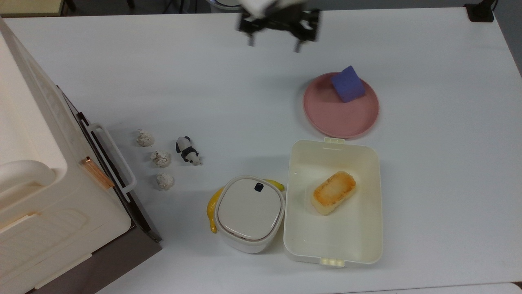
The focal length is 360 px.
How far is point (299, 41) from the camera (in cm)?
69.4
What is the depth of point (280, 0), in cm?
54.2
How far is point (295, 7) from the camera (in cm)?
58.4
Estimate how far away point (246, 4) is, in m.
0.532
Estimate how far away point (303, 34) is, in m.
0.683
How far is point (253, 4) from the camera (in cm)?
52.2
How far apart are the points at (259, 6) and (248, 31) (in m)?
0.158
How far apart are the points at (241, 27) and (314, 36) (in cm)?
13.5
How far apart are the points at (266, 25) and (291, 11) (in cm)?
7.3
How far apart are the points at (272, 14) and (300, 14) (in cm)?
5.8
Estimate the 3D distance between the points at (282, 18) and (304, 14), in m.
0.059
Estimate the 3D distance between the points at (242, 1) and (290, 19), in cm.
10.4
